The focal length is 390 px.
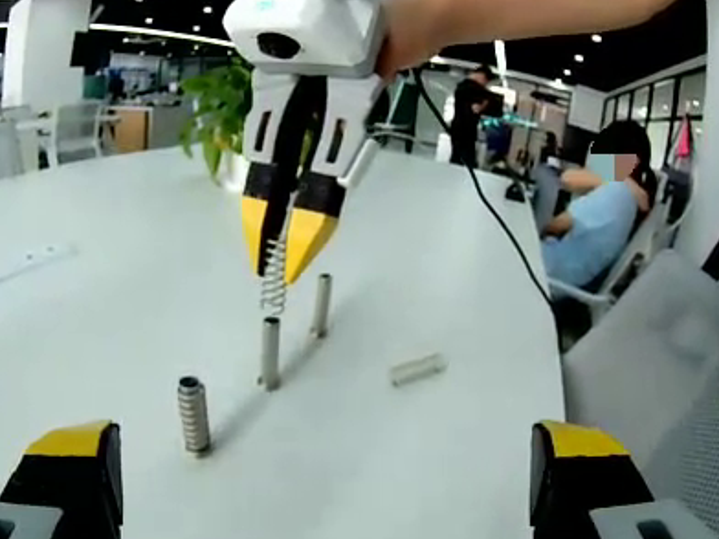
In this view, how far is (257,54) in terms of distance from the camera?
0.182 metres

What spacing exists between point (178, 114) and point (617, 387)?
5.226m

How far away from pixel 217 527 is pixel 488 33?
0.355 m

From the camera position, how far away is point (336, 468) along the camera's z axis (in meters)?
0.217

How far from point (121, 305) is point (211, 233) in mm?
219

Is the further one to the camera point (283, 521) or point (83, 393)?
point (83, 393)

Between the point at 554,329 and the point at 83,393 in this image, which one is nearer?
the point at 83,393

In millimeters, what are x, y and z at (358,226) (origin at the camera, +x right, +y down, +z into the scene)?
(-1, -73, 654)

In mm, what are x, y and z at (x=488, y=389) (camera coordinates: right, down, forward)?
(113, 102, 311)

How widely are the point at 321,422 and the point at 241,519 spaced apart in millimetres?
94

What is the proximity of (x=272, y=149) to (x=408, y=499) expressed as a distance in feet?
0.740

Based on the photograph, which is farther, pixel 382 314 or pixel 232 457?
pixel 382 314

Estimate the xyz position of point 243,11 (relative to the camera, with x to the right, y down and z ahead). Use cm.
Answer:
(-5.2, -12.3, 15.0)

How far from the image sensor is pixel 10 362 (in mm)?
211

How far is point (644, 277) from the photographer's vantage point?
0.989ft

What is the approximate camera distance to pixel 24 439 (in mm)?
161

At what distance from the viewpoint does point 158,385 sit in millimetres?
246

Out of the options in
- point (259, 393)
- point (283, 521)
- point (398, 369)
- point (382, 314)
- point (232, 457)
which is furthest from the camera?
point (382, 314)

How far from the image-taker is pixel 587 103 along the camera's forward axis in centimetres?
492.1

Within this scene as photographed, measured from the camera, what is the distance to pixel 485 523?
189mm

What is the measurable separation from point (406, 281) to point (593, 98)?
20.648 ft

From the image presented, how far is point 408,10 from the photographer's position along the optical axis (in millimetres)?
206

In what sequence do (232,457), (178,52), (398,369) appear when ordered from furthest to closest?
(178,52)
(398,369)
(232,457)
